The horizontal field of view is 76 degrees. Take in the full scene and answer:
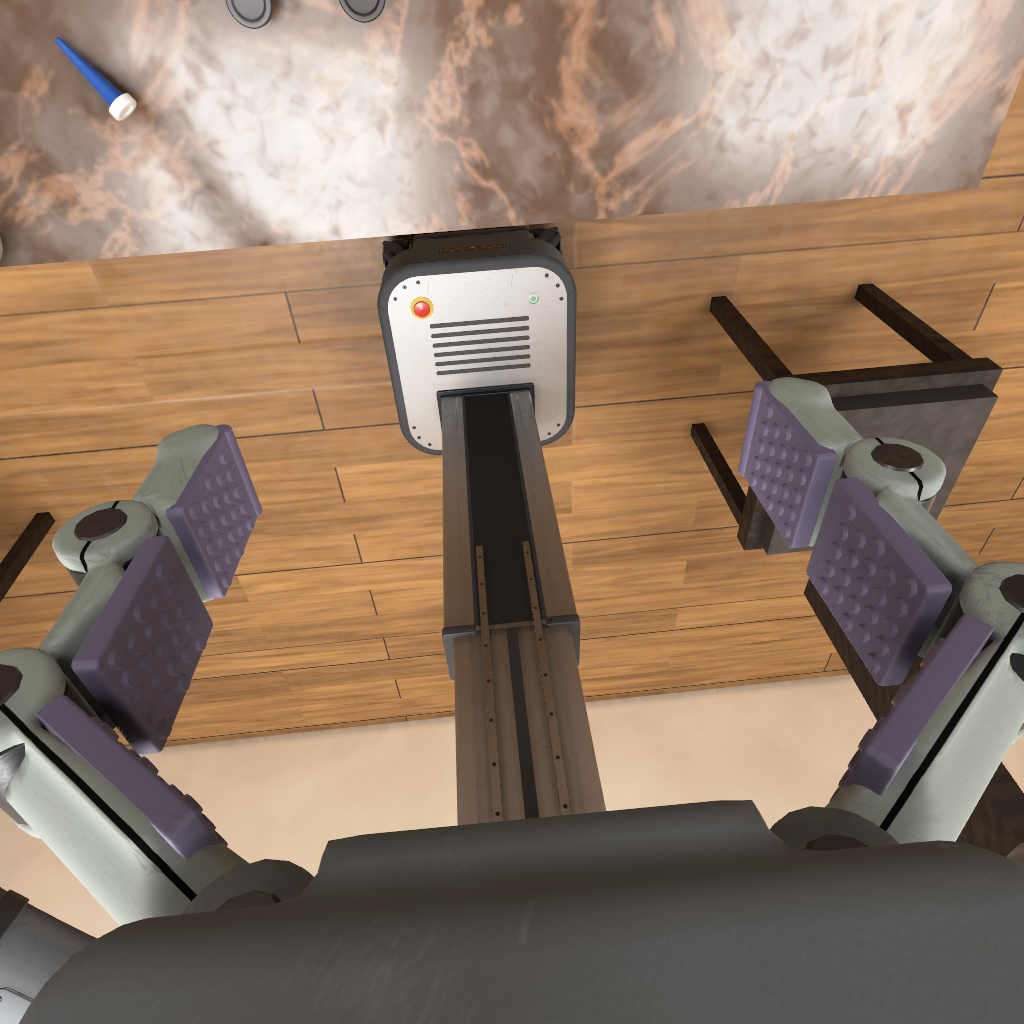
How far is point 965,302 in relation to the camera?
5.618ft

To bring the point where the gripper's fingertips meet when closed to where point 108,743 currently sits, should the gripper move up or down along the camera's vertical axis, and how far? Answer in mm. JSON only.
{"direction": "down", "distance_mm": 41}

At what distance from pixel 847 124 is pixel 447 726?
97.94 inches

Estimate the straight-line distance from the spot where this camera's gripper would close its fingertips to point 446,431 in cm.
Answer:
123.3

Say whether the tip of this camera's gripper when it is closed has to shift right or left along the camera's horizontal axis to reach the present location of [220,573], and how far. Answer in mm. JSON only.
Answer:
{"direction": "left", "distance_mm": 52}

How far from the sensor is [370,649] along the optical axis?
242.1 cm

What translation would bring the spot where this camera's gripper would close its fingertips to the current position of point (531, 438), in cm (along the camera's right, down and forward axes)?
(4.2, -13.5, 118.0)

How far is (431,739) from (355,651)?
55.3cm

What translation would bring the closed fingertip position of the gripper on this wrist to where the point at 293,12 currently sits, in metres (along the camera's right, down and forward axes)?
(-0.204, -0.458, 0.475)

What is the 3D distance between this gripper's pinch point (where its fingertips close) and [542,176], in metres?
0.690

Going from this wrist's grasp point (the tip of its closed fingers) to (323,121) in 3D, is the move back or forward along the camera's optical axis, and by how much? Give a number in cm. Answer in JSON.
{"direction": "forward", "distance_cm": 53.4}

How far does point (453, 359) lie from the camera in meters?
1.418

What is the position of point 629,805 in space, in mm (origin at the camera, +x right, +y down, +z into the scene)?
(441, 1100, 2434)

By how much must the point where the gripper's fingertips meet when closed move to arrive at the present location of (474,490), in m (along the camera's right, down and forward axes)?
(-0.066, -0.025, 1.060)

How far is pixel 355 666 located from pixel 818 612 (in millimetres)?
1648

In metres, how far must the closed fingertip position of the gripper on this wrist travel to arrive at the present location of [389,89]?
0.678

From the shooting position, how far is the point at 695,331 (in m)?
1.698

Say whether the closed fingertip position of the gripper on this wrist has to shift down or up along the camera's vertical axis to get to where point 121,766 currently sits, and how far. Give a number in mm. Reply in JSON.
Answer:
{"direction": "down", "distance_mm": 43}

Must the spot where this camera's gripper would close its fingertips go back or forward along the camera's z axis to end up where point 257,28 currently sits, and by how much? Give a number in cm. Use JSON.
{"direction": "forward", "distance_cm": 45.9}

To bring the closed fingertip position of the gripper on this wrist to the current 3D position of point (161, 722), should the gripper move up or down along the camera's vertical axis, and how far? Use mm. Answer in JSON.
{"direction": "down", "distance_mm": 46}
